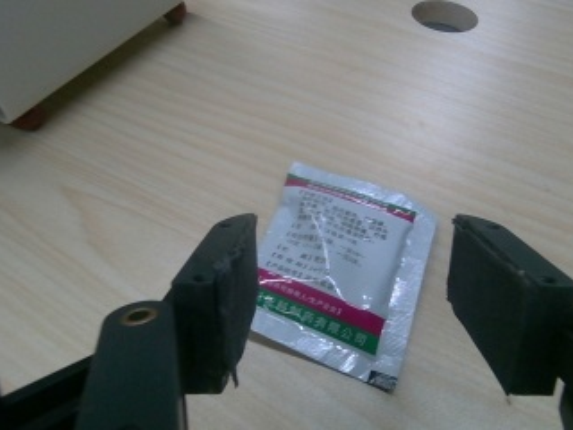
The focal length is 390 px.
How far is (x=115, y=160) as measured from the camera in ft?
0.65

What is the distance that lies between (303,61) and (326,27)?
0.04 metres

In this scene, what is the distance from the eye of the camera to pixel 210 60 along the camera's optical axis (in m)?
0.25

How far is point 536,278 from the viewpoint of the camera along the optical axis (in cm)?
6.6

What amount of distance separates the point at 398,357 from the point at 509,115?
0.16m

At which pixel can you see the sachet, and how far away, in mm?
(342, 269), 147 mm

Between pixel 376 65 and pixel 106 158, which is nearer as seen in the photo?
pixel 106 158

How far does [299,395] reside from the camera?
0.431 feet

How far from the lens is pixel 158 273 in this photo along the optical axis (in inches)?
6.31

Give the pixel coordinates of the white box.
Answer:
(38, 45)

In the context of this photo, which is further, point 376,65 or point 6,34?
point 376,65

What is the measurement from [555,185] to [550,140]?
0.109 feet

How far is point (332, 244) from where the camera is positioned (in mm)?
153

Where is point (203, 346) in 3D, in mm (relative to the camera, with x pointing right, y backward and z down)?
(-15, -70, 23)

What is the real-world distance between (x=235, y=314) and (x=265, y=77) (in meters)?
0.19

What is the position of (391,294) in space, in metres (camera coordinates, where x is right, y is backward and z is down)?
(0.040, -0.146, 0.030)

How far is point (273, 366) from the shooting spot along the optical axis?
0.450 ft

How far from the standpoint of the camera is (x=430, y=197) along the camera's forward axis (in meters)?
0.18

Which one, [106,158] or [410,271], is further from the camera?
[106,158]
